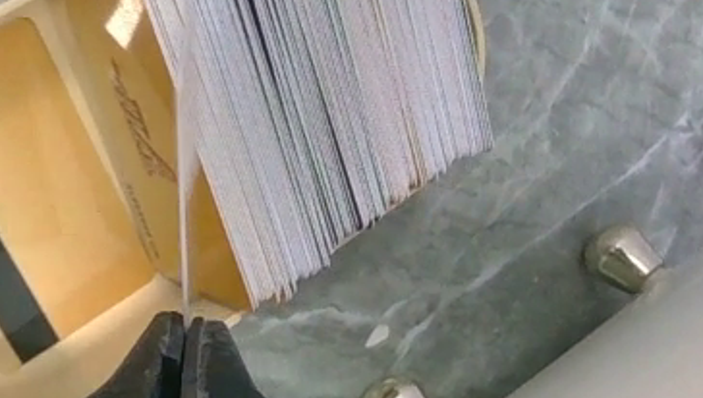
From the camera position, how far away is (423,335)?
33.0 cm

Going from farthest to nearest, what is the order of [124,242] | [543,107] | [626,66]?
[626,66], [543,107], [124,242]

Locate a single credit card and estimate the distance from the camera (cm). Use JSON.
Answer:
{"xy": [182, 225], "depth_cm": 20.4}

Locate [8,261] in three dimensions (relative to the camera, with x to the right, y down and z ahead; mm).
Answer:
(-95, 17, 221)

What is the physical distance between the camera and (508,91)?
0.331 m

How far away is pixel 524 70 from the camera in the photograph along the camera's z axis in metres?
0.334

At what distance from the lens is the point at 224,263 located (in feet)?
0.668

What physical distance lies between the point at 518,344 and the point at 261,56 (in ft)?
0.701

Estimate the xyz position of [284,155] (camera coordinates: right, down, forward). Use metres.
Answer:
(-0.017, -0.010, 0.203)

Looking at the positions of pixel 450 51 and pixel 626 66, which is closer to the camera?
pixel 450 51

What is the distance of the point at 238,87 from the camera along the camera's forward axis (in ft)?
0.629

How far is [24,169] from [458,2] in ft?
0.410

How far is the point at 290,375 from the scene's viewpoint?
0.970 feet

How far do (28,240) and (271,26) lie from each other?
0.092 meters

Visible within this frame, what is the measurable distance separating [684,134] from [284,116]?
0.258m

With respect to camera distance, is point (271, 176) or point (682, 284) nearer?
point (271, 176)

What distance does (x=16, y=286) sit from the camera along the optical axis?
224mm

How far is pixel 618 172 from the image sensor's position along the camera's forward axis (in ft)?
1.244
